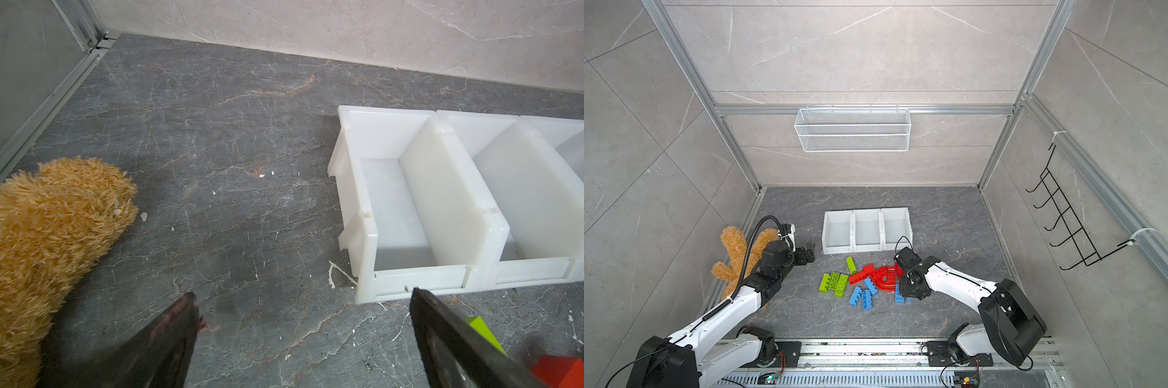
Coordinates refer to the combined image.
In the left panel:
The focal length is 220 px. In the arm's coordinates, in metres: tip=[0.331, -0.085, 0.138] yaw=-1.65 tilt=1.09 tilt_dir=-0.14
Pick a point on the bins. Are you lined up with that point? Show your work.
Bins: at (444, 200)
Going straight down, the gripper lands at: (289, 330)
Gap right in the image ≈ 0.156 m
Gap up in the image ≈ 0.109 m
Image right, in the arm's axes = (cos(yaw), sin(yaw)) = (cos(-1.65), sin(-1.65)) = (-0.079, -0.997)
Image up, in the arm's axes = (-sin(yaw), cos(yaw)) = (0.997, -0.079)
Move = gap right * image right + gap up * image up = 0.156 * (-0.079, -0.997) + 0.109 * (0.997, -0.079) = (0.096, -0.164) m
New position = tip + move = (0.331, -0.085) + (0.096, -0.164) = (0.427, -0.249) m
Length of the move = sqrt(0.096^2 + (-0.164)^2) = 0.190 m
Lined up (within 0.02 m)? 0.190 >= 0.02, so no
